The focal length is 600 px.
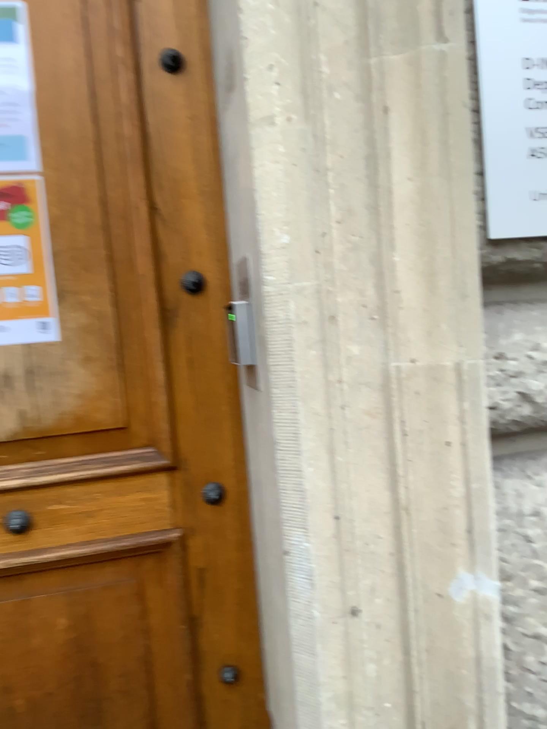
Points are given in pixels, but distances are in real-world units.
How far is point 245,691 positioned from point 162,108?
1.13 meters

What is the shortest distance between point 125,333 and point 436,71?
69 cm

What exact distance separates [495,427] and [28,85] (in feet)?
3.26

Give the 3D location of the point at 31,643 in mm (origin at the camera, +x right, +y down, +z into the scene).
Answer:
(-450, 536, 1122)

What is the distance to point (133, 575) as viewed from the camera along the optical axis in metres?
1.16

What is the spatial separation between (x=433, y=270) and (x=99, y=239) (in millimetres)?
633

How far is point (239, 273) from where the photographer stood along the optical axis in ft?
3.06

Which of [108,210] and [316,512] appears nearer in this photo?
[316,512]

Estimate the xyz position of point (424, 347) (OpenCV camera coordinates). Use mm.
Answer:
(202, -12, 798)

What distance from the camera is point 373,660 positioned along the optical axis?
836 mm

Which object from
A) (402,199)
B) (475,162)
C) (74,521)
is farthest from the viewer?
(74,521)

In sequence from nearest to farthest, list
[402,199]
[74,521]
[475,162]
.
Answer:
[402,199] → [475,162] → [74,521]

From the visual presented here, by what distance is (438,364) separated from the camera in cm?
79

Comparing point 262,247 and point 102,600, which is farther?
point 102,600

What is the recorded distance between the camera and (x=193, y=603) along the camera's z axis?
116 centimetres

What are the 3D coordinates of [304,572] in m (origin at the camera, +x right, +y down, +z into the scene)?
(0.05, 0.30, 0.83)

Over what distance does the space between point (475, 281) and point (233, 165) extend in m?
0.43

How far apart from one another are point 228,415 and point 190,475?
135 mm

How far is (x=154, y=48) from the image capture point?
1097 mm

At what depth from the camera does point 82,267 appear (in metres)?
1.10

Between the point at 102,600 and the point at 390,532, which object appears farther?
the point at 102,600

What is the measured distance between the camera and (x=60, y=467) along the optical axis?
110cm

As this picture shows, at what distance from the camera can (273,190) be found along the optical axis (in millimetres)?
803
